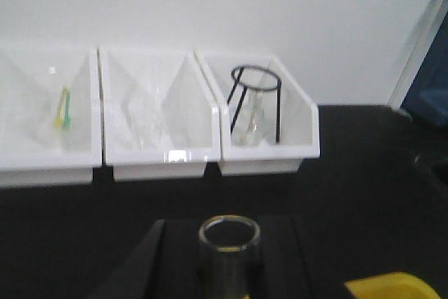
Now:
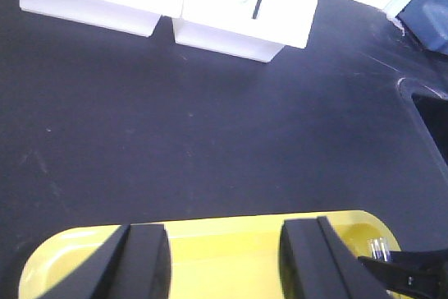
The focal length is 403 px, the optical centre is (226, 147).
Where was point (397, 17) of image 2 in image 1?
[401, 108]
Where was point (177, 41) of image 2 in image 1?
[223, 174]
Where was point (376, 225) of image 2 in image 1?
[417, 285]
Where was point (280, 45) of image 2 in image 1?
[299, 159]
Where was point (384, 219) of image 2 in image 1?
[428, 280]
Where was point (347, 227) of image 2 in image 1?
[389, 291]
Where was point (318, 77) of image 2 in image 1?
[341, 174]
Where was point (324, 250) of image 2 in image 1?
on the gripper
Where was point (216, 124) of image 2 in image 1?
hidden
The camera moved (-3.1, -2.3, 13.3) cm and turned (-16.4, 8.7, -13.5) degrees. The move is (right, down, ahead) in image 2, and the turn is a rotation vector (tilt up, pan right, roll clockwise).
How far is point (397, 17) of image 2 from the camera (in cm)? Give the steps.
Same point in image 1: (401, 108)
Lens distortion: small
Without the rotation = (401, 108) rotated by (16.4, -8.7, 13.5) degrees = (358, 28)
Disparity in x = 358 - 397 = -39 px
Pixels from centre = 358 - 226 = 132 px
Depth = (focal length * move right - pixels from centre * move ahead) / disparity = (403 * (-3.1) - 132 * 13.3) / (-39) = (-1249.3 - 1755.6) / (-39) = -3004.9 / (-39) = 77.0 cm
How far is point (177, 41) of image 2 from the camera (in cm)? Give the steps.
Same point in image 1: (223, 174)
Lens distortion: small
Without the rotation = (223, 174) rotated by (16.4, -8.7, 13.5) degrees = (168, 49)
Disparity in x = 168 - 177 = -9 px, too small to triangulate
Depth ≈ 46.4 cm
